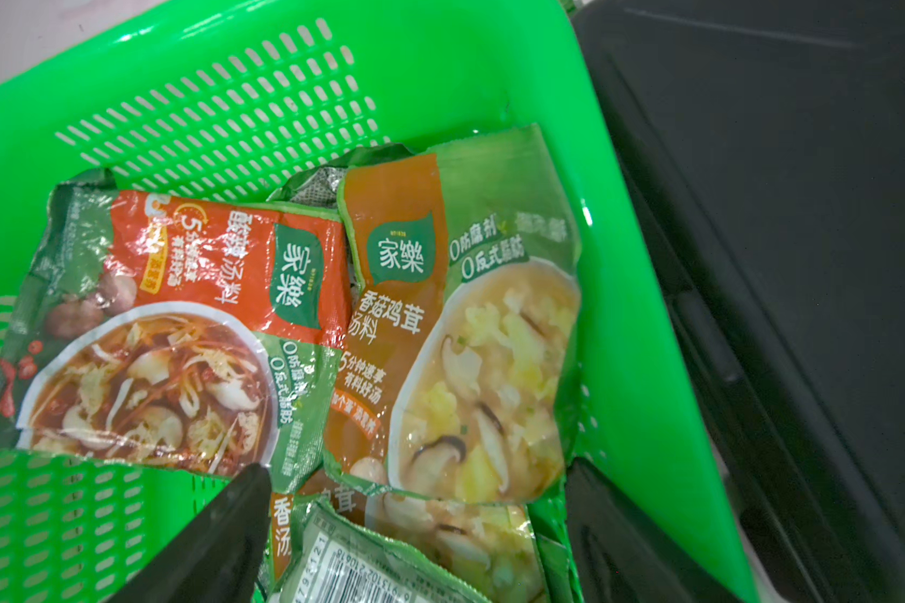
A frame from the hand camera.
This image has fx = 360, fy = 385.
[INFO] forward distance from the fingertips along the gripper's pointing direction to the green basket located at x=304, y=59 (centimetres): 9.8
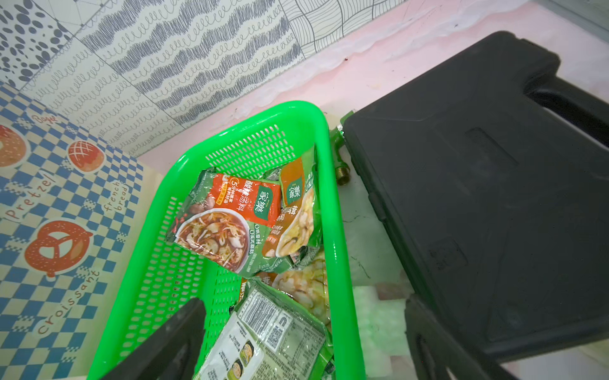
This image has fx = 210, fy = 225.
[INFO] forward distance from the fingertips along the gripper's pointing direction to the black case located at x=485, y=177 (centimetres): 8.6
